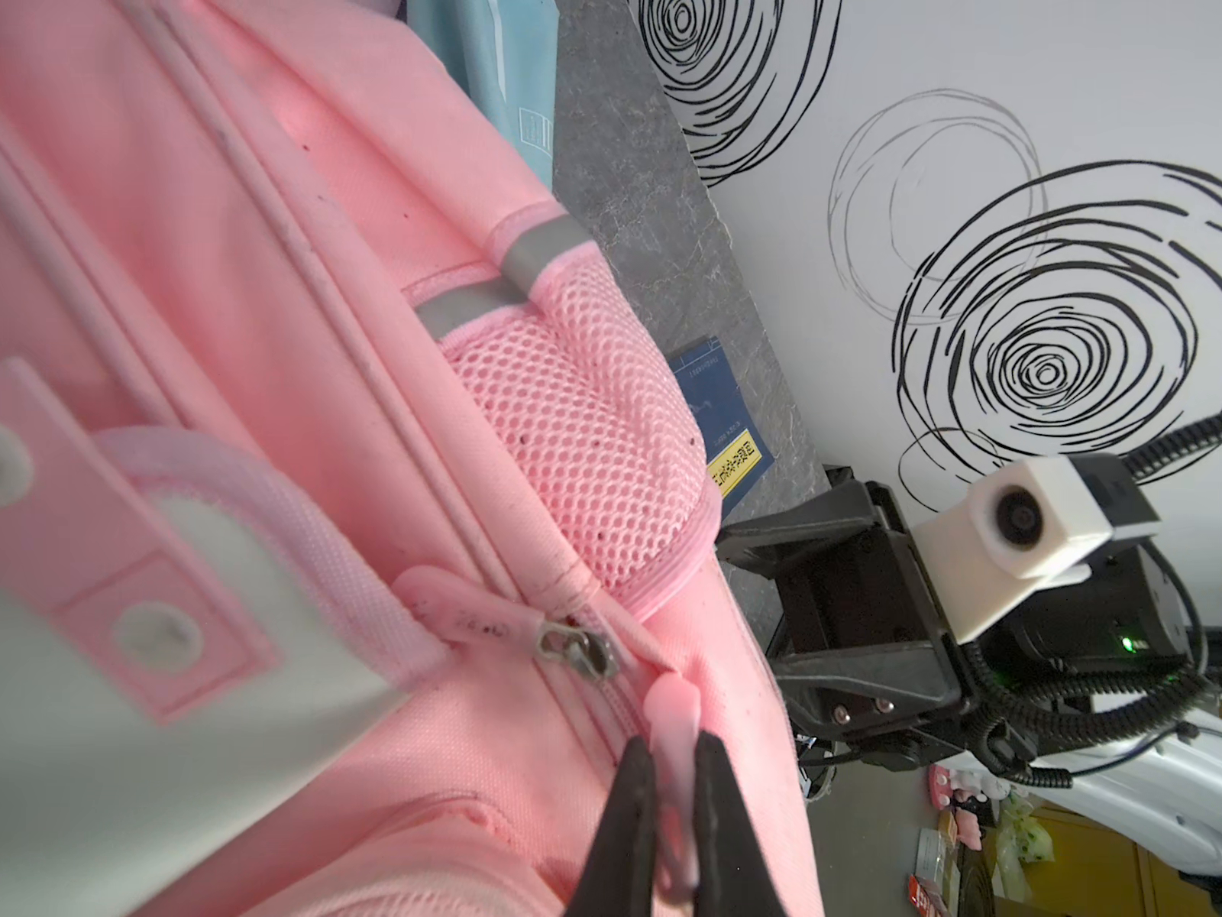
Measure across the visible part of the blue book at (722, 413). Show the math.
Real size ≈ 13.5 cm
Edge pixels: (696, 341), (750, 490)
Apparent size = √((750 - 696)² + (490 - 341)²) = 158 px
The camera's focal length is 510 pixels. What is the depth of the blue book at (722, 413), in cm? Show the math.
Distance = focal length × real size / apparent size = 510 × 13.5 / 158 = 43.6 cm
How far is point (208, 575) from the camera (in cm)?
8.9
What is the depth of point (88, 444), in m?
0.085
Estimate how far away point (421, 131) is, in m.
0.134
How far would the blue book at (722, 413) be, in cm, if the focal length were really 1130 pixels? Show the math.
Distance = focal length × real size / apparent size = 1130 × 13.5 / 158 = 96.6 cm
